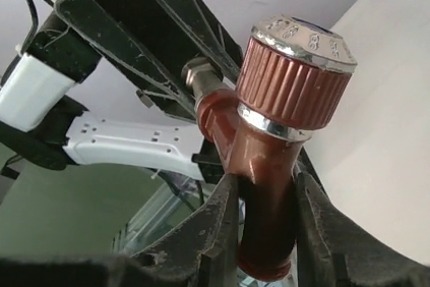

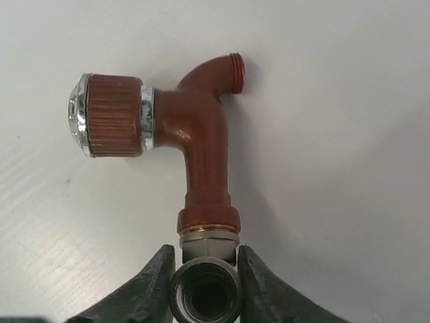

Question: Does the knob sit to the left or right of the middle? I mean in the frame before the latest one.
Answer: right

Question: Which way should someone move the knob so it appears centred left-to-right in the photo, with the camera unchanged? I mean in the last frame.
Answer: right

